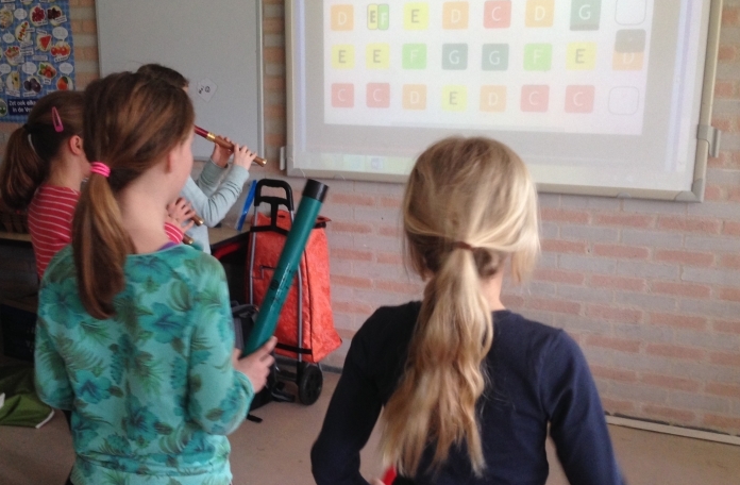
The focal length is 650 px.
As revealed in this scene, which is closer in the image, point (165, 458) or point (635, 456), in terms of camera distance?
point (165, 458)

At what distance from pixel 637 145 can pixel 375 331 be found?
1.81 metres

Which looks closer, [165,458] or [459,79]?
[165,458]

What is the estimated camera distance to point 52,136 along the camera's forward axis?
1842mm

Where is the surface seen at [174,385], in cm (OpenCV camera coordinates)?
(-32, 24, 108)

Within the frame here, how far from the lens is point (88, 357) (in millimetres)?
1089

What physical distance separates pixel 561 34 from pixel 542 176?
53 cm

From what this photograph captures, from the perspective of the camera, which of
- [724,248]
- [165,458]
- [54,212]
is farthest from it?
[724,248]

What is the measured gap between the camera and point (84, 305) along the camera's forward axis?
1.05 meters

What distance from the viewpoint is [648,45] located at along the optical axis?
7.70 ft

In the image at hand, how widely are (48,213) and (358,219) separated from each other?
1426 mm

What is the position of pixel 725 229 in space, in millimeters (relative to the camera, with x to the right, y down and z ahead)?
(1304, -49, 2413)

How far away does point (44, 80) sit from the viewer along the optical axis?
338 centimetres

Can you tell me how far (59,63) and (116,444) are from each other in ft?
9.18

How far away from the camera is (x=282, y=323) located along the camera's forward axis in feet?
9.17

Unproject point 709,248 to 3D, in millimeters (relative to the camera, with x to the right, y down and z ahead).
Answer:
(1263, 22, 2446)

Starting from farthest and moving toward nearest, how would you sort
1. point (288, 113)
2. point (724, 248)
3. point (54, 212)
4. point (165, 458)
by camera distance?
point (288, 113) → point (724, 248) → point (54, 212) → point (165, 458)

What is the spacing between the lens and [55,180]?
1828 millimetres

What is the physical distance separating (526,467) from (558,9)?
197 cm

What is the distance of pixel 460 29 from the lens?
258 centimetres

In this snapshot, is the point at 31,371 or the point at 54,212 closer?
the point at 54,212

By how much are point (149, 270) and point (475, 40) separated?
75.0 inches

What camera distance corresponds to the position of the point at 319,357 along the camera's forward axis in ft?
9.12
